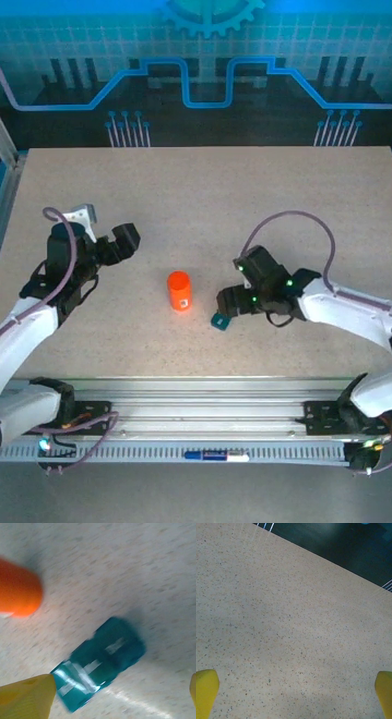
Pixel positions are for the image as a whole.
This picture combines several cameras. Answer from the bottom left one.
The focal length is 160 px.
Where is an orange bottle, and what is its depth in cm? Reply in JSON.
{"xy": [11, 588], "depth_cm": 13.1}
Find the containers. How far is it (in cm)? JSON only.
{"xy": [99, 662], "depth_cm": 12.9}
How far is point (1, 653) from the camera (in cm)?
18.0
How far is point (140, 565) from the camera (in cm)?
14.7
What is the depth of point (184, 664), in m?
0.137
